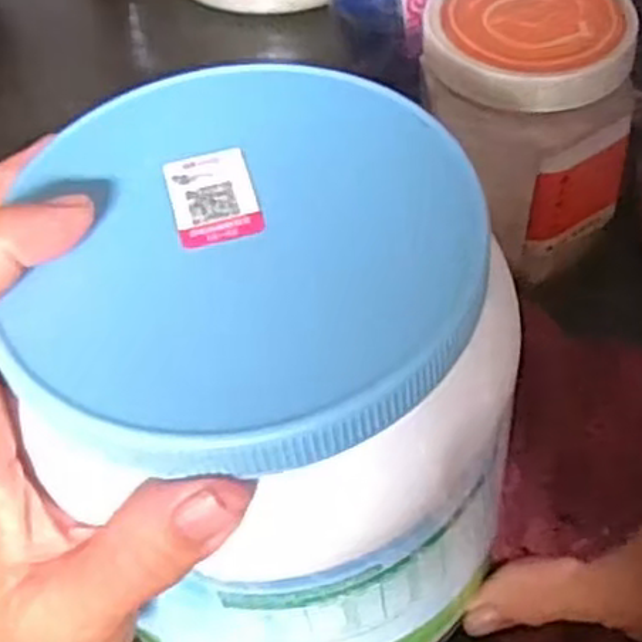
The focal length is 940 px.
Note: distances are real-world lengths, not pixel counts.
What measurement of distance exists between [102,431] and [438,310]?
0.08 metres

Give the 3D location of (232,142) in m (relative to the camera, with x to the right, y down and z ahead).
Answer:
(-0.023, -0.048, 0.255)

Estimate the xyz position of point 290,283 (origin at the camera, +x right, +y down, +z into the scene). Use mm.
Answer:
(-7, -9, 231)

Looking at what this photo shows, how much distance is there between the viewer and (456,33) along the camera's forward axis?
35.9 centimetres

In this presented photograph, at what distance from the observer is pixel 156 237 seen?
24.0 cm

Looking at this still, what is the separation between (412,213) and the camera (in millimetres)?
235

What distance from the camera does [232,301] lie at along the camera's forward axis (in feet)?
0.75

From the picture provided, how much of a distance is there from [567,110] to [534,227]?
0.193 feet

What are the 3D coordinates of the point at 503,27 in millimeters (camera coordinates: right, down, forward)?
(72, -116, 359)

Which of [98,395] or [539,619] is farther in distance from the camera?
[539,619]

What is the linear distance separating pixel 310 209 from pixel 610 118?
0.18 metres

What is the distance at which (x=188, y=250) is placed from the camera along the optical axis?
0.778 feet

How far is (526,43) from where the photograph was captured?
1.158ft

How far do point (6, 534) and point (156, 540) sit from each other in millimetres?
41

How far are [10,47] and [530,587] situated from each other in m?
0.52

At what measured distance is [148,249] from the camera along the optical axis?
0.24m

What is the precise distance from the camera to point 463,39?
0.36 metres

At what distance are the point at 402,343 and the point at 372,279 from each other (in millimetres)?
21

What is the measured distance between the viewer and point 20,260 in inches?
8.88
